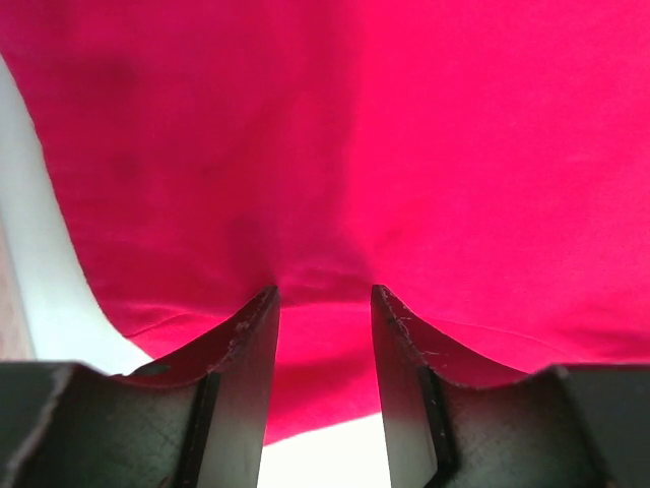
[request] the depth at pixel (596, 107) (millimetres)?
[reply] around 137 millimetres
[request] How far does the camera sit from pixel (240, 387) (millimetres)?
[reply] around 86 millimetres
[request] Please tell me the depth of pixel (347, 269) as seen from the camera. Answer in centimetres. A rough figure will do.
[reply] around 15 centimetres
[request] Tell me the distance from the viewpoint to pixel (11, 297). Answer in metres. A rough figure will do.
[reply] around 0.14 metres
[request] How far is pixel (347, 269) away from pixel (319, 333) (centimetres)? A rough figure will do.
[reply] around 3 centimetres
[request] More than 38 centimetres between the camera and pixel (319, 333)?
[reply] no
